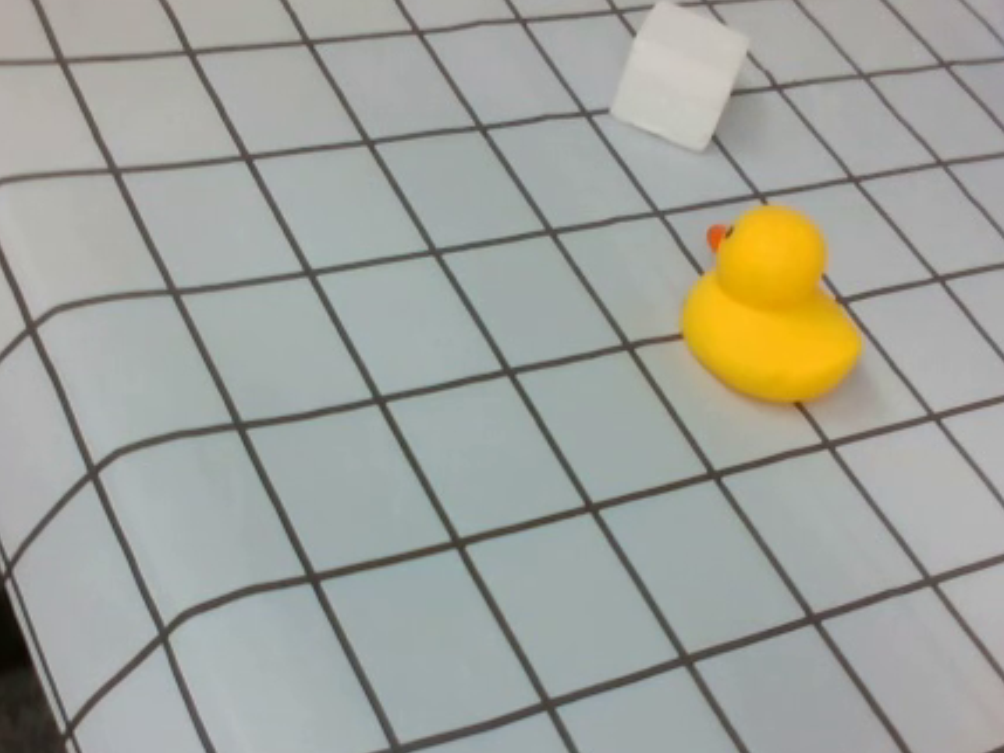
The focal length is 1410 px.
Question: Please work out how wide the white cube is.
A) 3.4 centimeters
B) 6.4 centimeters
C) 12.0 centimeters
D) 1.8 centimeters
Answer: A)

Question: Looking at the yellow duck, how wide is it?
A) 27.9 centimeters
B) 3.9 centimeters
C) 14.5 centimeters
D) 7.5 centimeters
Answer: B)

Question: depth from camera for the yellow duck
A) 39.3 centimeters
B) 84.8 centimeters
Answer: A)

